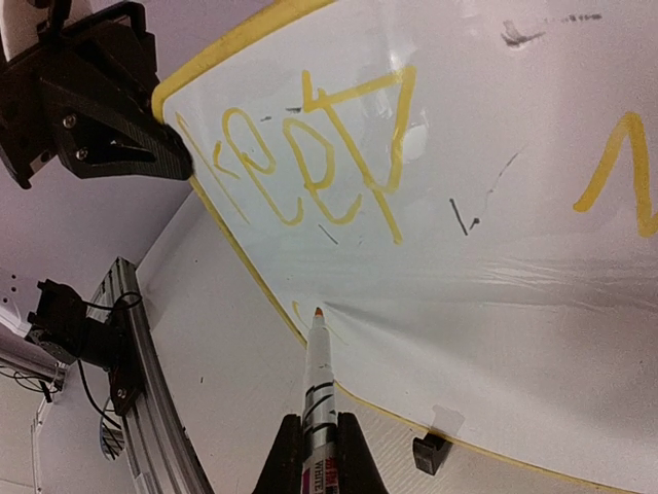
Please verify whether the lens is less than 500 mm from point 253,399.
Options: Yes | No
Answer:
Yes
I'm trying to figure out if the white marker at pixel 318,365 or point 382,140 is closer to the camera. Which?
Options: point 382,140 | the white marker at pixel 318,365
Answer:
point 382,140
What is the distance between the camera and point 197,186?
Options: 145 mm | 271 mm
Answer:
145 mm
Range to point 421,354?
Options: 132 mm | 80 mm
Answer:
132 mm
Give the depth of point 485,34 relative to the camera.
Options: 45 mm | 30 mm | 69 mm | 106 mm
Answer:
45 mm
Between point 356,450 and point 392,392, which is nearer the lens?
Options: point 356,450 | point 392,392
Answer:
point 356,450
